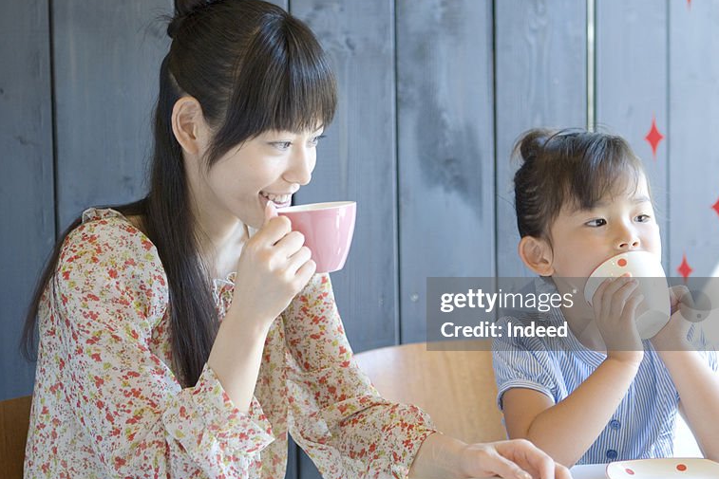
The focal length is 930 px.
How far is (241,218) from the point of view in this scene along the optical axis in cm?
122

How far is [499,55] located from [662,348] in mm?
841

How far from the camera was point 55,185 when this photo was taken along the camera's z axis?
170cm

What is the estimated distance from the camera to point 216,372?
102 cm

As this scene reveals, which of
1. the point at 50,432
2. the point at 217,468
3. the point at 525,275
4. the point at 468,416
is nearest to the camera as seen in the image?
the point at 217,468

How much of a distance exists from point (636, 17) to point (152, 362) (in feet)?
4.93

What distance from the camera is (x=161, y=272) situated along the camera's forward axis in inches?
47.1

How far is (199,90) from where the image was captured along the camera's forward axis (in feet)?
3.93

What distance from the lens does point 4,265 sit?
5.50 ft

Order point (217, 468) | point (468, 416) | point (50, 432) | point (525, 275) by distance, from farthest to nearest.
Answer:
1. point (525, 275)
2. point (468, 416)
3. point (50, 432)
4. point (217, 468)

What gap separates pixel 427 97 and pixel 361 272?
393 mm

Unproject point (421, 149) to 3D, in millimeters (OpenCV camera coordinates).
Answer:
(129, -189, 1948)

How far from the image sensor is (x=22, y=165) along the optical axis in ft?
5.49

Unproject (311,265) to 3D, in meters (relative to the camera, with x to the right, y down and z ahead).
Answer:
(-0.05, 0.03, 1.03)

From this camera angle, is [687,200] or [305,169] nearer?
[305,169]

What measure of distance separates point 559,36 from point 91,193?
105 cm

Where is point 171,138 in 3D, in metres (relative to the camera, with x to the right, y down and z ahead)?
(-0.26, -0.14, 1.27)

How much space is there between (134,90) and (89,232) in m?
0.61

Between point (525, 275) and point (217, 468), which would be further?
point (525, 275)

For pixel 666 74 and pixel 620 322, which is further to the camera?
pixel 666 74

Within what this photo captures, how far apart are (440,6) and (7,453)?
1.21 metres

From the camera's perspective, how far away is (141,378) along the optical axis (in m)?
1.06

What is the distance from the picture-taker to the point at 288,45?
3.93 feet
